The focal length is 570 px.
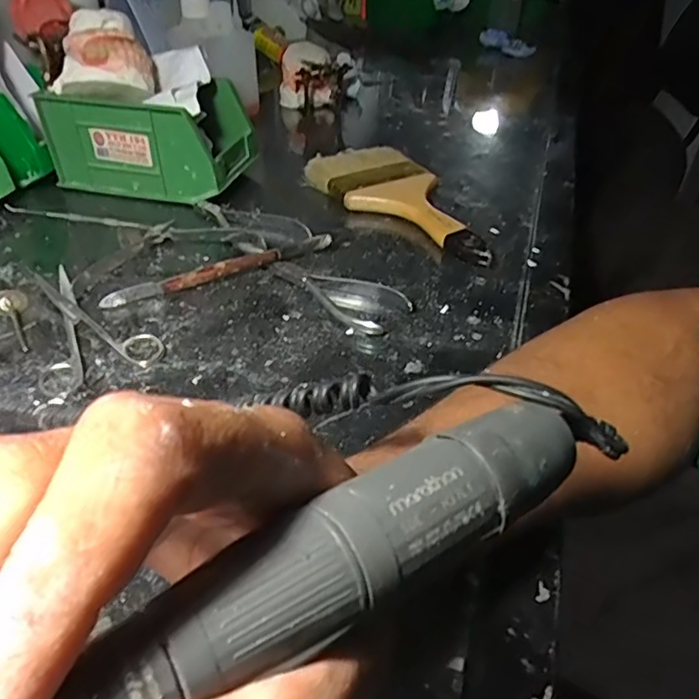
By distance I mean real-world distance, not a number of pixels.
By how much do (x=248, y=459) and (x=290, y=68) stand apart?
743mm

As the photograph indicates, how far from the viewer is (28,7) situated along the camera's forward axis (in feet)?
1.971

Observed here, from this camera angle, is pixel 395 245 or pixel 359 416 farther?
pixel 395 245

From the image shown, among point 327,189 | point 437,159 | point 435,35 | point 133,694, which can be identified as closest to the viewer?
point 133,694

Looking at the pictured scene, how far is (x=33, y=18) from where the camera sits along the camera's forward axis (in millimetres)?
597

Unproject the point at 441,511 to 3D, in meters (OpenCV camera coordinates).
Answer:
(0.020, 0.035, 0.124)

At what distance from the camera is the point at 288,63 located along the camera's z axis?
29.22 inches

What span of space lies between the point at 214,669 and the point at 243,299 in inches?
13.03

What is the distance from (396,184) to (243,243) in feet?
0.517

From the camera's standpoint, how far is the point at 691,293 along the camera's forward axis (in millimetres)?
297

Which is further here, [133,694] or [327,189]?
[327,189]

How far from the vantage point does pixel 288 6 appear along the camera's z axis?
3.508 ft

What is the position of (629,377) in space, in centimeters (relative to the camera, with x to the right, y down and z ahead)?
(12.6, 1.3, 25.7)

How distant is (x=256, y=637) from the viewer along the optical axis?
100mm

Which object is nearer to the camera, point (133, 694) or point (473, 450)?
point (133, 694)

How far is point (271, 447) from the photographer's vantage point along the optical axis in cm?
11.3

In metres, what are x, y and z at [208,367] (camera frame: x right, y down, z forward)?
(-0.087, 0.011, 0.354)

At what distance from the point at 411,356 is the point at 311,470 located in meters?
0.244

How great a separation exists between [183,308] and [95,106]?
0.755ft

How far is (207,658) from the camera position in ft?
0.315

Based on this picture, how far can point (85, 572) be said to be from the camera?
0.082 metres

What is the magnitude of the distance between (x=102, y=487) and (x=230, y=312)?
1.055ft

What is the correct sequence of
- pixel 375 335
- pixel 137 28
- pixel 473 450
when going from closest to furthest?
pixel 473 450 < pixel 375 335 < pixel 137 28
